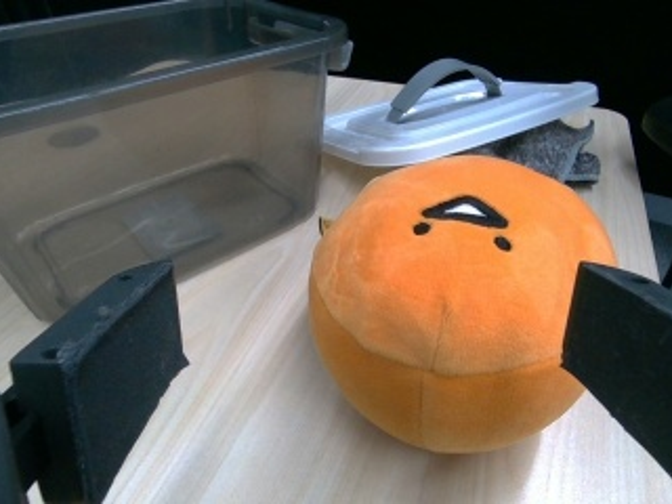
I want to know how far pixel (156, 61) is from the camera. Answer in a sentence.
From the viewpoint of this photo, pixel (156, 61) is 0.319 m away.
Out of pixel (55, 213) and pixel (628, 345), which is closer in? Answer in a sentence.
In the depth comparison of pixel (55, 213) and pixel (628, 345), the closer one is pixel (628, 345).
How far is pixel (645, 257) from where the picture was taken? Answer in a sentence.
From the viewpoint of this photo, pixel (645, 257) is 0.297 m away.
